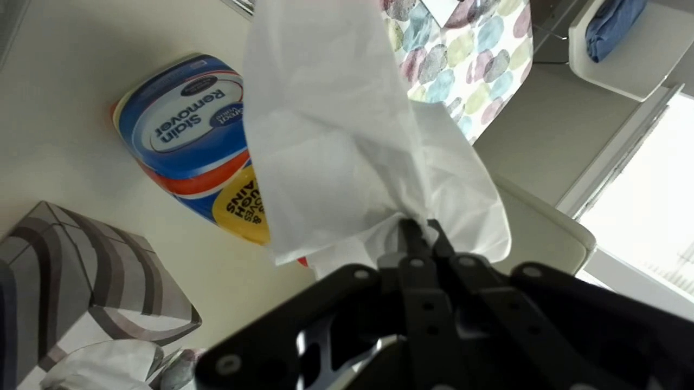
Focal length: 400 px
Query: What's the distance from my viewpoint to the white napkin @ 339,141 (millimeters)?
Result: 167 mm
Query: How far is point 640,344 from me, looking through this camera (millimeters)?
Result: 96 mm
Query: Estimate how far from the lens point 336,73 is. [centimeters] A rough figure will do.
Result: 16 cm
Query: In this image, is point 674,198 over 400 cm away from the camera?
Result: no
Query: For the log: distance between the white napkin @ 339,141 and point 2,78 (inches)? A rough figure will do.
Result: 11 in
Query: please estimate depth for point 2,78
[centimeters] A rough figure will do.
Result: 28 cm
